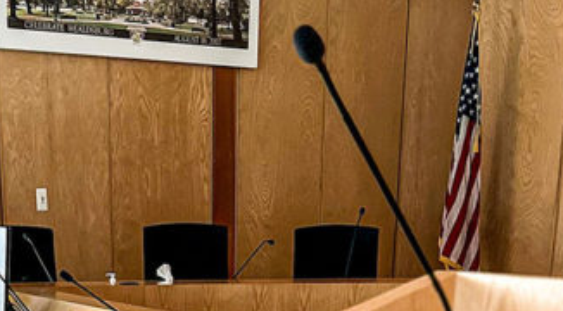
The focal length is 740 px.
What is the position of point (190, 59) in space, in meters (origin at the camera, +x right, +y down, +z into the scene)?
(-0.58, -0.60, 4.71)

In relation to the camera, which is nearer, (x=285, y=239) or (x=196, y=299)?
(x=196, y=299)

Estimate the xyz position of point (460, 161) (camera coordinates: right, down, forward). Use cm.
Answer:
(123, 5, 536)

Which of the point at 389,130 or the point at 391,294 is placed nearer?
the point at 391,294

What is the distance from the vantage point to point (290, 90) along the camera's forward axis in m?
5.12

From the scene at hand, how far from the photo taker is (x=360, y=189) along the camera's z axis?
17.9 feet

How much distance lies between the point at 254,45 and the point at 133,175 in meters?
1.18

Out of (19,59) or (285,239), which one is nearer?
(19,59)

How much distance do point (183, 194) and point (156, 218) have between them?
242 millimetres

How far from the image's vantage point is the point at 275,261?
512 centimetres

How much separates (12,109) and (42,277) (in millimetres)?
1106

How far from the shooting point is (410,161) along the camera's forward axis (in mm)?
5687

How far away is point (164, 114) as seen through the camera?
4.65 meters

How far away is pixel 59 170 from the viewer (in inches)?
168

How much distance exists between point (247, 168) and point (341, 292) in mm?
1872

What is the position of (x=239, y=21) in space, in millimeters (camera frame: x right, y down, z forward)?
(-283, -858, 4864)

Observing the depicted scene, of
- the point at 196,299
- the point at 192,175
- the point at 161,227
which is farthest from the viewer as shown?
the point at 192,175

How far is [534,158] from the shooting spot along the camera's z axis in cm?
554

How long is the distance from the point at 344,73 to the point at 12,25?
2.31 m

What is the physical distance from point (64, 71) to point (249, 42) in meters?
1.25

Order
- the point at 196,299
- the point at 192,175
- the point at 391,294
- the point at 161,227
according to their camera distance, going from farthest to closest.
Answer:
the point at 192,175, the point at 161,227, the point at 196,299, the point at 391,294

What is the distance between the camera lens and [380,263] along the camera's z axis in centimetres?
557

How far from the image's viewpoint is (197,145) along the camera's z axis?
4.79 m
